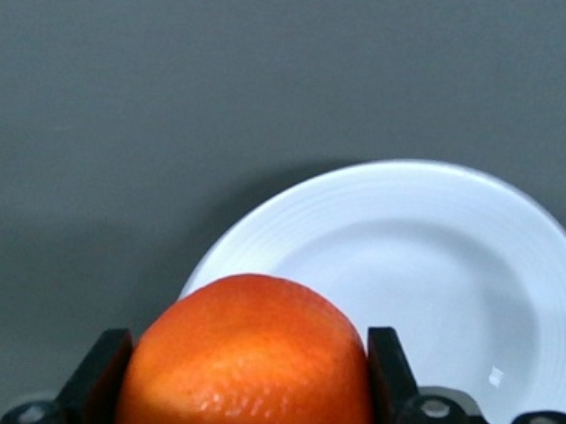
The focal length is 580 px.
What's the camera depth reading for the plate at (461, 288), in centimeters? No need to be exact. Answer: about 31 cm
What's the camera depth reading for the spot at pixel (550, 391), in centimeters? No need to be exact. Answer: about 32 cm
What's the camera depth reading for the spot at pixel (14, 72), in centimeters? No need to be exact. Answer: about 27 cm
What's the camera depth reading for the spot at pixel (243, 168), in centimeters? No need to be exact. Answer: about 30 cm
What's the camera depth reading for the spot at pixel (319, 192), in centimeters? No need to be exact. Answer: about 28 cm
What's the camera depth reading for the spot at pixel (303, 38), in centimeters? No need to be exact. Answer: about 28 cm
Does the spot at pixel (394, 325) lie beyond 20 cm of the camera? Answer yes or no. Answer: yes
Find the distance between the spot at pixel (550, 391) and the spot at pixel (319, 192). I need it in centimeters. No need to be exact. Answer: about 17 cm
